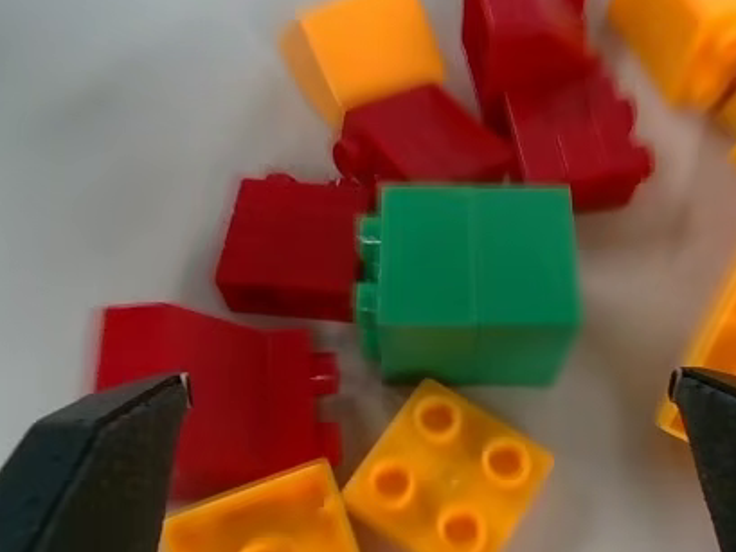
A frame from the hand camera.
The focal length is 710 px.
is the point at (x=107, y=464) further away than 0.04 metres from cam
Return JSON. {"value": true}
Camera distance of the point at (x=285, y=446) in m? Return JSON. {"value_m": 0.126}
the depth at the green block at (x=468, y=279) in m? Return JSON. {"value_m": 0.124}
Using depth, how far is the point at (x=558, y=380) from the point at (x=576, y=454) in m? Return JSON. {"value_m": 0.016}
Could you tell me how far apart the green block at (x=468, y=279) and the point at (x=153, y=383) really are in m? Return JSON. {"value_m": 0.056}
